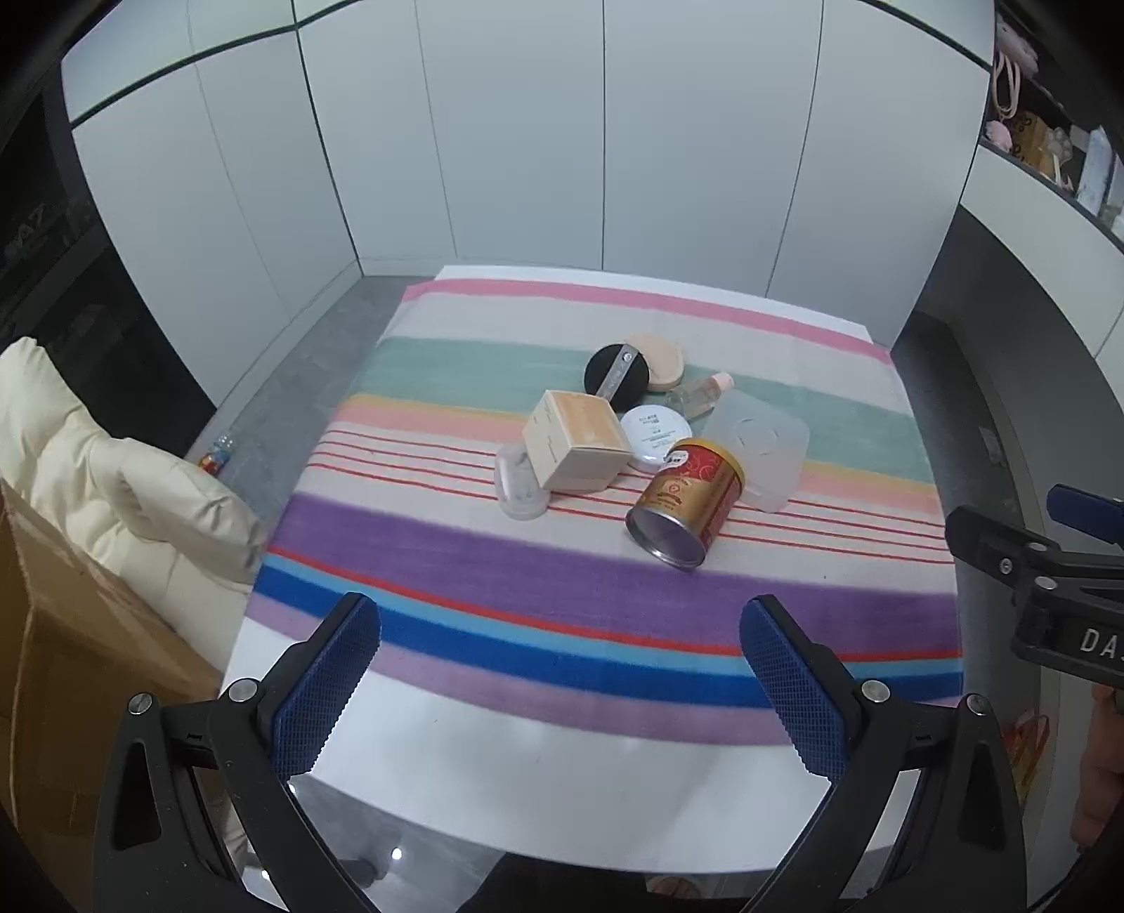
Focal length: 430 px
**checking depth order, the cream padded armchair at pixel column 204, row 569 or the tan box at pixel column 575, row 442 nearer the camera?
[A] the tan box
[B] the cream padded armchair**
[A]

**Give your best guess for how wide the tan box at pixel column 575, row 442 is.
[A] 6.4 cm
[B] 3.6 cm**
[A]

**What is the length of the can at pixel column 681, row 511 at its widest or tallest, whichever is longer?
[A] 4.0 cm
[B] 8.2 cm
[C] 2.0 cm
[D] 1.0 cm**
[B]

